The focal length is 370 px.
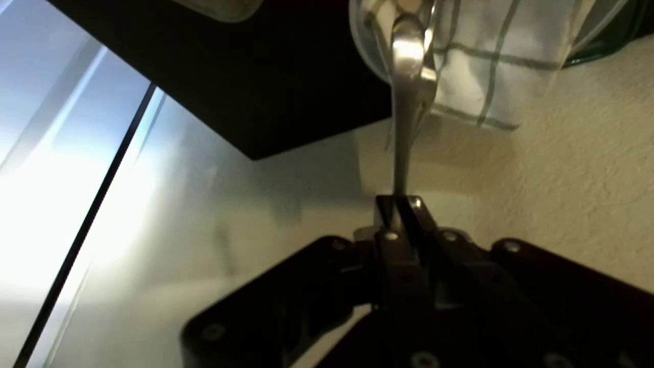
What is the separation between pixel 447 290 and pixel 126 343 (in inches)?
21.50

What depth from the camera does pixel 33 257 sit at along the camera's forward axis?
2.260ft

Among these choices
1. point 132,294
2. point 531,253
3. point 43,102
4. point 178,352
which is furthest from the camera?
point 43,102

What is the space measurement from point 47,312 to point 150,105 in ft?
1.640

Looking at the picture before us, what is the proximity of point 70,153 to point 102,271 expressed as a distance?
0.292 metres

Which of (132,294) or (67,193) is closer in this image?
(132,294)

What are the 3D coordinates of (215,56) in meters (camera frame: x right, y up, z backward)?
(-0.114, 0.130, -0.378)

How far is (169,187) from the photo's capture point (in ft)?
2.242

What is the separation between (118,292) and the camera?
59.6 centimetres

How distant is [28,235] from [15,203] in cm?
6.7

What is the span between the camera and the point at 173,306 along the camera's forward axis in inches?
20.14

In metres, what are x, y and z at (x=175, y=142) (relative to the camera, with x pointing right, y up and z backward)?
(-0.310, 0.089, -0.760)

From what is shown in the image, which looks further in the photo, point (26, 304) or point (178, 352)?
point (26, 304)

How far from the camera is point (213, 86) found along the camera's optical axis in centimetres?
41.6

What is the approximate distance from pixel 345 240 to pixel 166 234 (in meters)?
0.557

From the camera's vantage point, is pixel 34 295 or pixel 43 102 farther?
pixel 43 102

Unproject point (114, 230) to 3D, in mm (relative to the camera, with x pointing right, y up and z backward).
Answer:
(-401, -83, -703)

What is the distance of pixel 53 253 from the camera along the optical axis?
708 mm

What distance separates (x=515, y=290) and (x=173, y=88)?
0.420m

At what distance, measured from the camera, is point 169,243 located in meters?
0.595

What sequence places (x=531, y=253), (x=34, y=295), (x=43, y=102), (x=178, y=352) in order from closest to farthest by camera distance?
(x=178, y=352)
(x=531, y=253)
(x=34, y=295)
(x=43, y=102)

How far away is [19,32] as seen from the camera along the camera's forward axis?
80.5 cm

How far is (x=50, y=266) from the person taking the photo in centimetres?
69.8
